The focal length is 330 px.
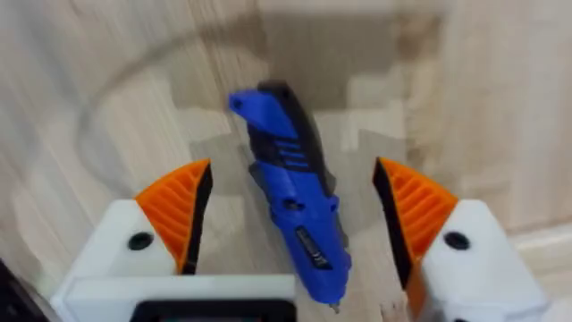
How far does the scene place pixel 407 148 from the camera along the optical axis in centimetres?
27.3

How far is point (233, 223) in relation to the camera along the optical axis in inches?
11.69

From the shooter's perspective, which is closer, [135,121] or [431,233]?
[431,233]

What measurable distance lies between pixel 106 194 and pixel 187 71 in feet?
0.43

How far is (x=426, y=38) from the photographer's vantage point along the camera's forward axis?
23.5 centimetres

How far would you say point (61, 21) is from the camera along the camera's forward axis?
0.22 metres

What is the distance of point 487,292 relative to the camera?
12.1 cm

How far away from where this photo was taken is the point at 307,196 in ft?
0.80

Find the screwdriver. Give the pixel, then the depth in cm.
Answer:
(295, 215), 25.2 cm

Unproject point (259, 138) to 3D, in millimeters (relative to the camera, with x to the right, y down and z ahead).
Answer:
(-21, -12, 227)

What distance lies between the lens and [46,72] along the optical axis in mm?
235

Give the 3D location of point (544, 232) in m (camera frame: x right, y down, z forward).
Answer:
(0.246, 0.074, 0.316)

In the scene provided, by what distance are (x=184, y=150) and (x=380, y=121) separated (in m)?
0.16

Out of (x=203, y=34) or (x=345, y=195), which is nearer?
(x=203, y=34)

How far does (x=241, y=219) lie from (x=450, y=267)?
199 mm

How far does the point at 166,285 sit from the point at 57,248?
0.848ft

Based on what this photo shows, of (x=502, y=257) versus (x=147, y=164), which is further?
(x=147, y=164)

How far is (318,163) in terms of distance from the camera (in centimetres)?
24.4
